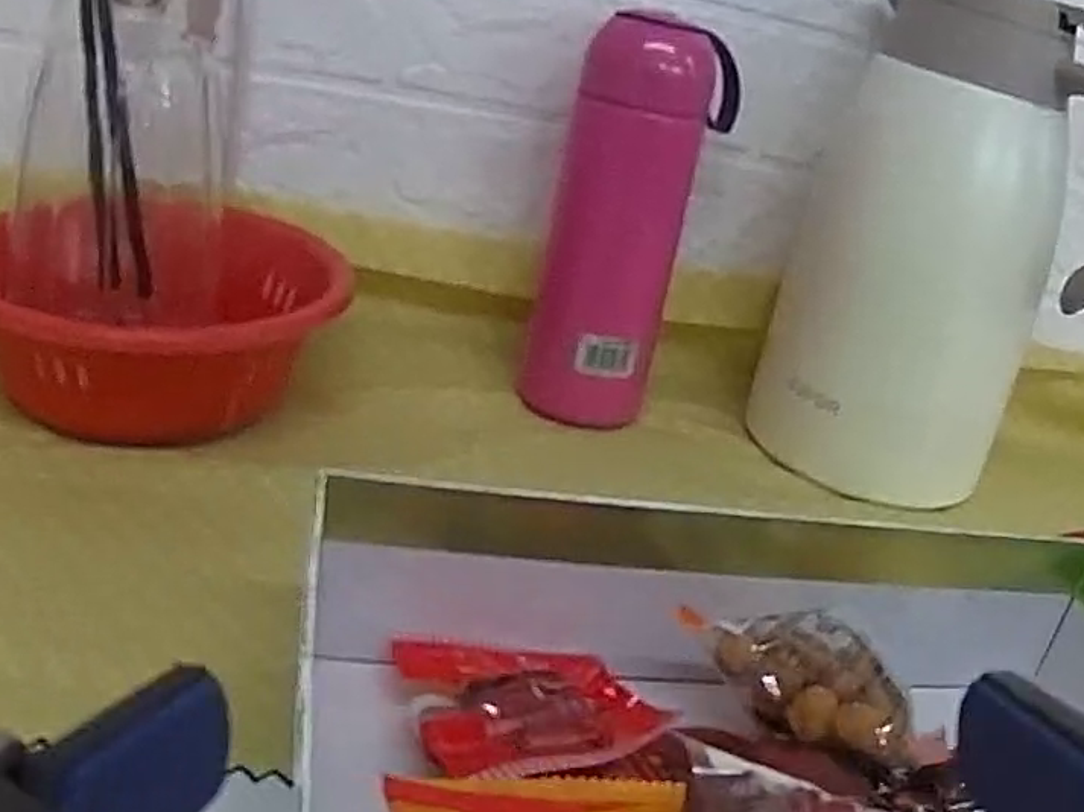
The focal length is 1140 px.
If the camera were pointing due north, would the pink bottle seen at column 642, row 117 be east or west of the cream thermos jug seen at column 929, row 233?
west
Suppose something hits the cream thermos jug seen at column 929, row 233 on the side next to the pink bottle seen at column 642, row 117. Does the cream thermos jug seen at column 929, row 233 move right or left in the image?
right
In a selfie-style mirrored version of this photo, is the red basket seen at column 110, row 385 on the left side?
no
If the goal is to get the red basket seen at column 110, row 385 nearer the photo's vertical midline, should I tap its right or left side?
left
